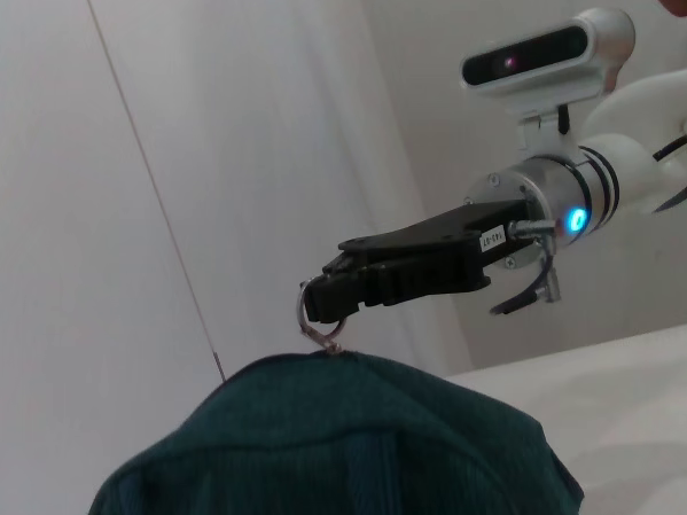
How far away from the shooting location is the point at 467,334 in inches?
70.39

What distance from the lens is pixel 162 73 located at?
29.15 inches

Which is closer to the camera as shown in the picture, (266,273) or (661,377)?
(661,377)

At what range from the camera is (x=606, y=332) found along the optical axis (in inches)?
66.70

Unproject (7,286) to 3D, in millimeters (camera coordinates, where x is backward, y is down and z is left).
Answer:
(-484, 20, 232)

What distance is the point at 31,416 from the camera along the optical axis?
47.6cm

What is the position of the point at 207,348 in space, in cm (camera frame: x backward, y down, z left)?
(-69.1, 9.0, 13.5)

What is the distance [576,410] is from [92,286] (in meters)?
0.472

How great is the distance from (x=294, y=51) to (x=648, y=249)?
38.42 inches

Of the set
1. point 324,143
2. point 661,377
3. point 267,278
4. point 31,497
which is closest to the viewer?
point 31,497

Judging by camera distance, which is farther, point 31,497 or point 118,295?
point 118,295

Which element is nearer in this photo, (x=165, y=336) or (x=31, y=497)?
(x=31, y=497)

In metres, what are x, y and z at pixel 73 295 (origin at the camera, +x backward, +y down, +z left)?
(-0.541, 0.029, 0.209)

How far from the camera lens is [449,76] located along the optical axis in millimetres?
1673

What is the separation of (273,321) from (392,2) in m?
1.098

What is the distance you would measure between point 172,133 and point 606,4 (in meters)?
1.197

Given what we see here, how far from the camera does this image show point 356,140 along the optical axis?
4.389ft

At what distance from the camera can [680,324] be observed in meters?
1.647

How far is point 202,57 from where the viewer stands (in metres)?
0.833

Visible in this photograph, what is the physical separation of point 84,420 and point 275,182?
19.16 inches

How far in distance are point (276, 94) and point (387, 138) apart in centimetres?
57.9

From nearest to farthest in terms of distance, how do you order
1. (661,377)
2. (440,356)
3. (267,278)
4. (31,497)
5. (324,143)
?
(31,497), (661,377), (267,278), (324,143), (440,356)

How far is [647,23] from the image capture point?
1542 mm
